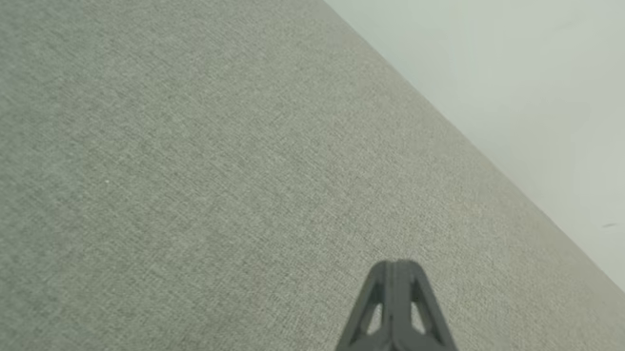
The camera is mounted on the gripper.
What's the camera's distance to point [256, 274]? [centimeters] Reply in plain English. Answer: From where the picture was taken, point [256, 274] is about 18.9 centimeters away.
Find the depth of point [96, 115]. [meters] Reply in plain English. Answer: From where the picture was taken, point [96, 115] is about 0.200 meters away.
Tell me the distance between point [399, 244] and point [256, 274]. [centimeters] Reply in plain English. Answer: The real-world distance between point [399, 244] and point [256, 274] is approximately 8.6 centimeters.
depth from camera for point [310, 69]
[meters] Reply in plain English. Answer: The distance between the lens and point [310, 69] is 0.308 meters.
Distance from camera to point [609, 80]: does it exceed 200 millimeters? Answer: Yes.
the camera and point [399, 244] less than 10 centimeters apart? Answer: No.
